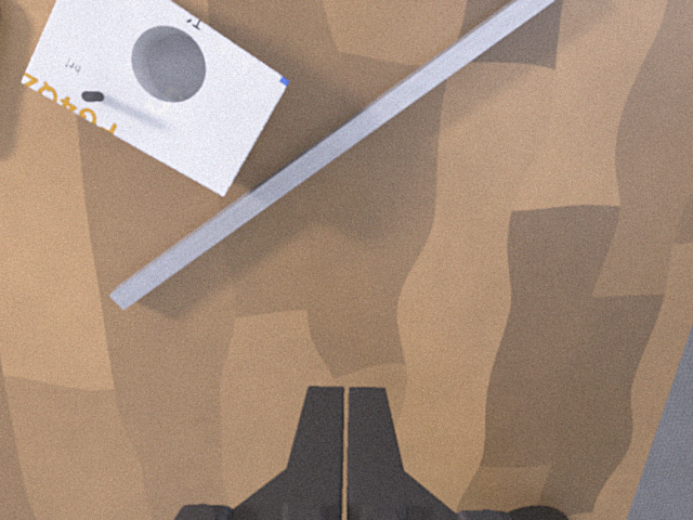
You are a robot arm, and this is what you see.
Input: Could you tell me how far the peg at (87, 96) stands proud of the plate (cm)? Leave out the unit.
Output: 1.2
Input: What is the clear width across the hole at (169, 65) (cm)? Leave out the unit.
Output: 2.9
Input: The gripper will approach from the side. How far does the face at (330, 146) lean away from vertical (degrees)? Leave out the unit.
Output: 90
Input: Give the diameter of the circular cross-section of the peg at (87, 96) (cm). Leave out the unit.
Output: 0.4
